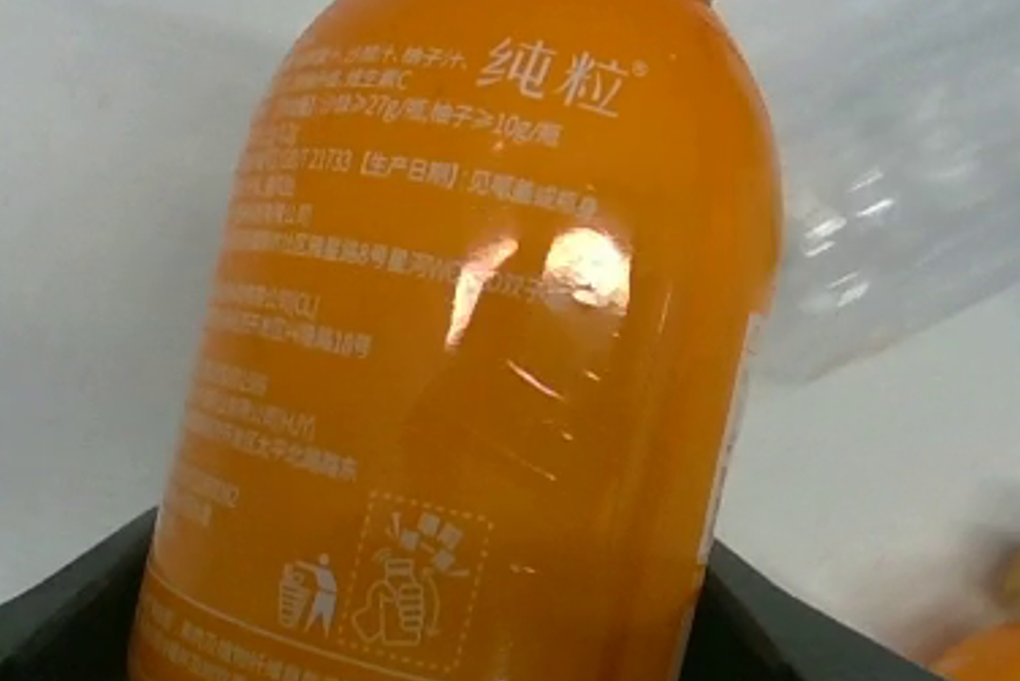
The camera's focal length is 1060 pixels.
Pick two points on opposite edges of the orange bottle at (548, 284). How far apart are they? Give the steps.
Actual size ≈ 5.6 cm
Edges: (231, 212), (750, 330)
Size in pixels = sqrt((750 - 231)^2 + (330 - 212)^2) = 532 px
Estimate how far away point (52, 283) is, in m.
0.22
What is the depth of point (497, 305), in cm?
9.8
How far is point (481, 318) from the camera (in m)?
0.10
